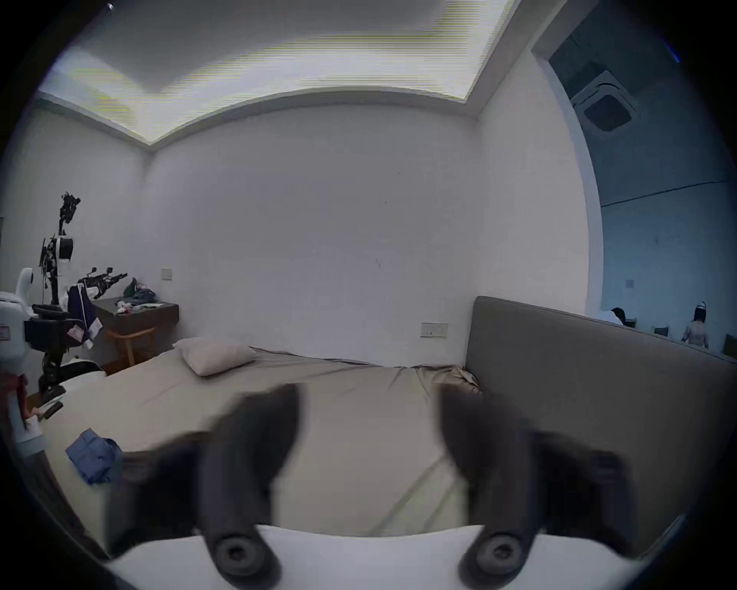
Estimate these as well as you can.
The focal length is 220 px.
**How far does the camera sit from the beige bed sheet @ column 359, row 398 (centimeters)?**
94.3

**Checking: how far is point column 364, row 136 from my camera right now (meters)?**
1.242

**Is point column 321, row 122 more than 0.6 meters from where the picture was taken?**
Yes

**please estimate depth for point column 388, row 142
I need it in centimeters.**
124.2

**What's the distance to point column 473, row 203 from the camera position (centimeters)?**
126.3

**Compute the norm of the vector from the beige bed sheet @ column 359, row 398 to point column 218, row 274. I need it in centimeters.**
129.2

